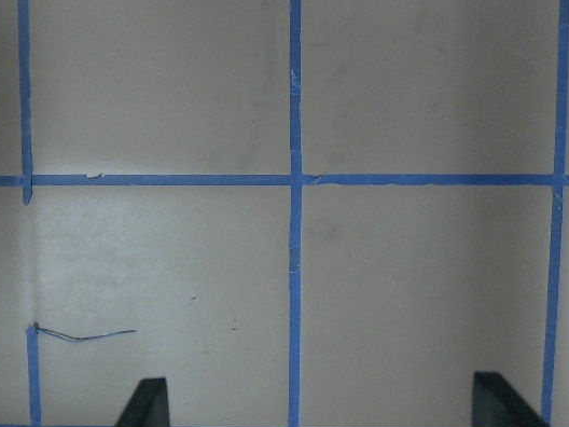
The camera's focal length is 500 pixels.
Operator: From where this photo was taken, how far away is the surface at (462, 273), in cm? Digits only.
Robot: 46.6
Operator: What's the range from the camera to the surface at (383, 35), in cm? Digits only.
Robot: 44.5
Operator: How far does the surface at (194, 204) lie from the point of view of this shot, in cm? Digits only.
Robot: 46.0
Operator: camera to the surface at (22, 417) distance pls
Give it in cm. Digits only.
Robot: 48.0
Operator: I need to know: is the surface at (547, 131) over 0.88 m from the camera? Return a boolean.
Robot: False
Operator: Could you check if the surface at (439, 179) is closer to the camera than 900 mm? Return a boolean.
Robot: True
